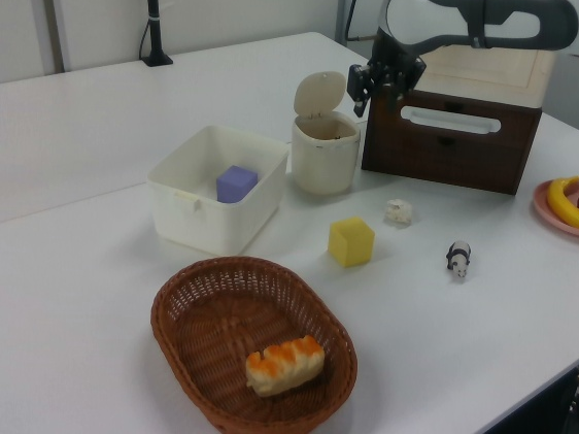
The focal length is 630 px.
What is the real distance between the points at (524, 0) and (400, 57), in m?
0.30
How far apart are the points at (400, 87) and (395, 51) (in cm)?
10.3
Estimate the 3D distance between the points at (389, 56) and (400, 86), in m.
0.09
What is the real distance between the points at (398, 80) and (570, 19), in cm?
40.7
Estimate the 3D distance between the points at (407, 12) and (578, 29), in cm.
21.2
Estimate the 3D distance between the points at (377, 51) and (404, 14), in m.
0.20
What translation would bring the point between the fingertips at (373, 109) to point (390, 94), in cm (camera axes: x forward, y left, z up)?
-0.6, -3.0, 2.7
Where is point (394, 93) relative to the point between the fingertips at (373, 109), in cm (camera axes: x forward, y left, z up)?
-1.4, -3.5, 2.7
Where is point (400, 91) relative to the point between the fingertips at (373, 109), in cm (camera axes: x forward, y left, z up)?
-2.8, -4.4, 2.9
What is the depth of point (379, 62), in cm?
100.8
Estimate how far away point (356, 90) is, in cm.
103.4
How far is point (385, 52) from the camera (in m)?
0.99
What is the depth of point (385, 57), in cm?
99.1
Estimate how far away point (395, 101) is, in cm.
110.5
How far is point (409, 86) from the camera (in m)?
1.09
